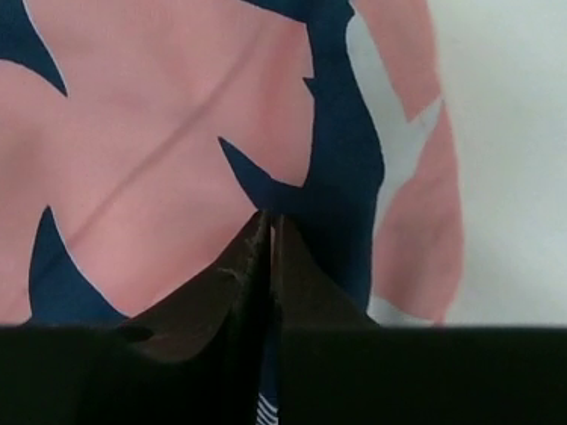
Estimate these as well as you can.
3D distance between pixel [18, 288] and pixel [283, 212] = 7.4 centimeters.
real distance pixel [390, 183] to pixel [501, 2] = 6.1 centimeters.
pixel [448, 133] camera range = 16.4 centimeters.
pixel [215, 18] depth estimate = 14.6 centimeters.
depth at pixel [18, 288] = 16.3 centimeters.
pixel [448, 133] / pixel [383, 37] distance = 3.4 centimeters.
